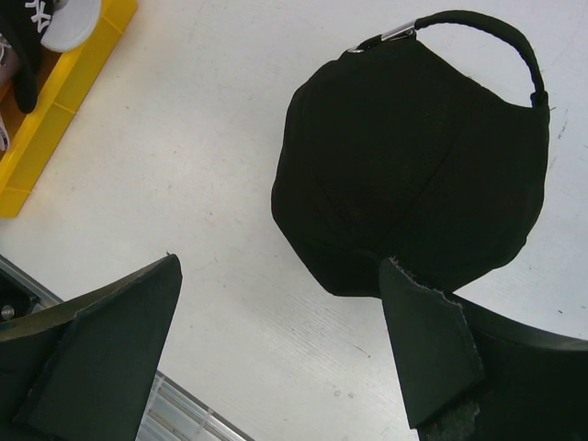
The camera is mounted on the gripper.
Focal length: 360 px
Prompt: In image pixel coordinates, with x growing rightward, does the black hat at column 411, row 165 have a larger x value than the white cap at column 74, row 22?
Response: Yes.

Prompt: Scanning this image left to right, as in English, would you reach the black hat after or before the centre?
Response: After.

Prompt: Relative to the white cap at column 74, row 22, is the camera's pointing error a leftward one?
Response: No.

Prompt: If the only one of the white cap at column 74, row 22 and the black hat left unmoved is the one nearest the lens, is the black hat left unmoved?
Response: Yes.

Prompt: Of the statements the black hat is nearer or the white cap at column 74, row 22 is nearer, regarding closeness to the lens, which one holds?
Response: The black hat is nearer.

